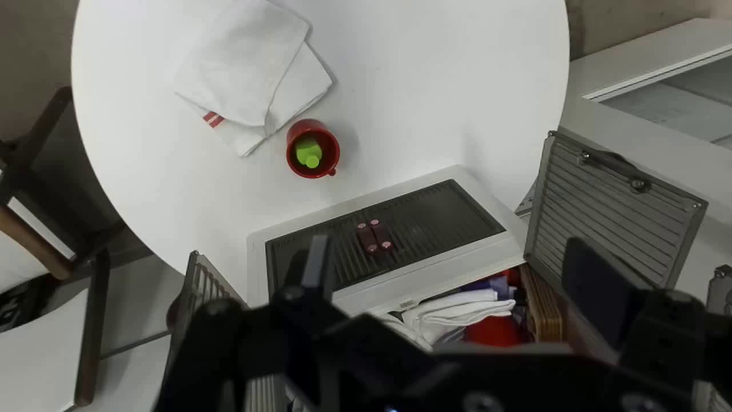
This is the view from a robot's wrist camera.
Width across the red mug, please. Measure in cm.
Answer:
about 9.4 cm
